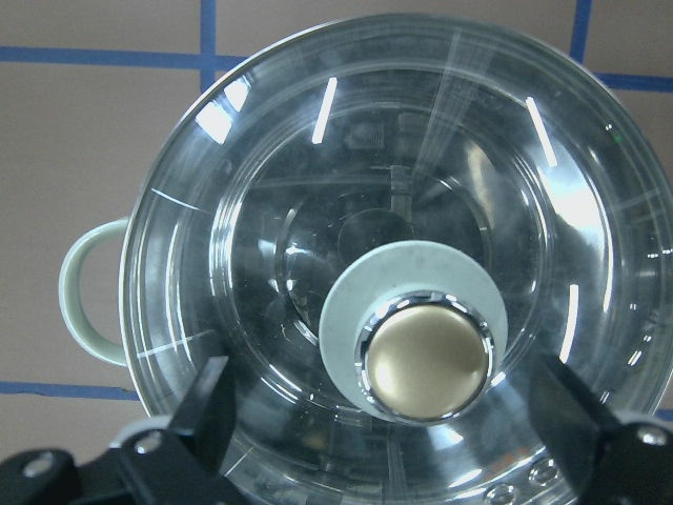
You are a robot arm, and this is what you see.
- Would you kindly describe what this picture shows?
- A wrist-camera view looks down on a pot with a clear glass lid and a gold-topped knob, set on a brownish surface with blue lines, with dark gripper fingers at the bottom of the frame.
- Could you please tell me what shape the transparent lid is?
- Round, like a circle
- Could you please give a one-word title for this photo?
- Cookware
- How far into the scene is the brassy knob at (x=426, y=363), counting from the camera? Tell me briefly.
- The brassy knob at (x=426, y=363) appears at a camera distance of 15.2 centimetres.
